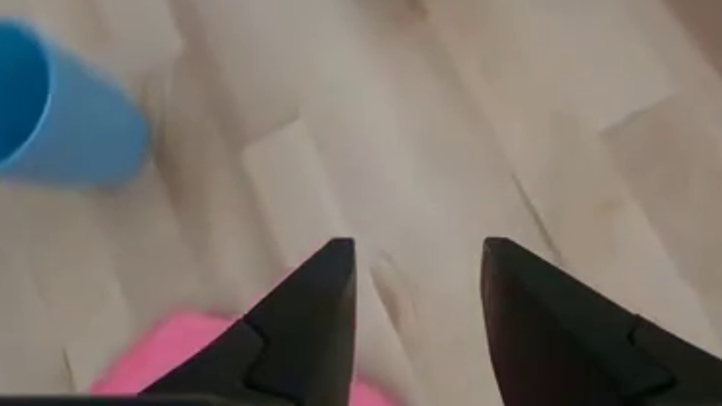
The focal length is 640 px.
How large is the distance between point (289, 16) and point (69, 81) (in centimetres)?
13.3

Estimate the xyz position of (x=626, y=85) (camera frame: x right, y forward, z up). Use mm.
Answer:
(138, 325, 61)

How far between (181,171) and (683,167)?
0.275 metres

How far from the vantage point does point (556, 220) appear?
0.325m

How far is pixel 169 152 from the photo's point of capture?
1.258 feet

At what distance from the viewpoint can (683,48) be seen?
12.66 inches

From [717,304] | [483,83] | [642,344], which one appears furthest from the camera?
[483,83]

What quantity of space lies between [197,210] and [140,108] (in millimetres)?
77

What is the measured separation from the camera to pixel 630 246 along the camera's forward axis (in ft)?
1.032

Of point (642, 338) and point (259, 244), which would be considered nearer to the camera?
point (642, 338)

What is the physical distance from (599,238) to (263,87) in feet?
0.669

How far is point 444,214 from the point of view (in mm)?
339

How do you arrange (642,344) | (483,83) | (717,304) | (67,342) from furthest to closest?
(67,342)
(483,83)
(717,304)
(642,344)

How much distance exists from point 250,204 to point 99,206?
99 mm

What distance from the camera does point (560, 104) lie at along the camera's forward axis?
1.090 feet

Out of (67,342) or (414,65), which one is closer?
(414,65)

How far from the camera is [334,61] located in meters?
0.366

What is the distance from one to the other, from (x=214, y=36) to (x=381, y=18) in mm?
105

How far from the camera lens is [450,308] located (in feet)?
1.086

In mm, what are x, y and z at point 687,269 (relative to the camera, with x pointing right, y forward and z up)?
(157, 307, -32)

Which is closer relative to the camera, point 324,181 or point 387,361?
point 387,361

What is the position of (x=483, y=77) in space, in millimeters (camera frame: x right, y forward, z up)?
(67, 344, 69)

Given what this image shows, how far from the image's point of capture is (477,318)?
327 mm
